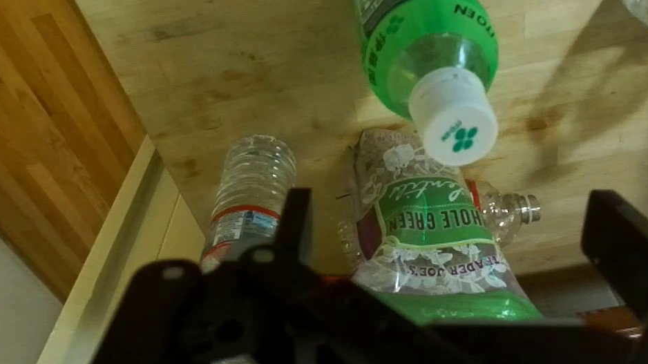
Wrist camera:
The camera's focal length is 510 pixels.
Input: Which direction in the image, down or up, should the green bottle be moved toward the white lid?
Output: down
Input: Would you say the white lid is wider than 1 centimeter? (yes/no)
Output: Yes
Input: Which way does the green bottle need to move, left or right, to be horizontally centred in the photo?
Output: left
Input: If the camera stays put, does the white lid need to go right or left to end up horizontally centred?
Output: left
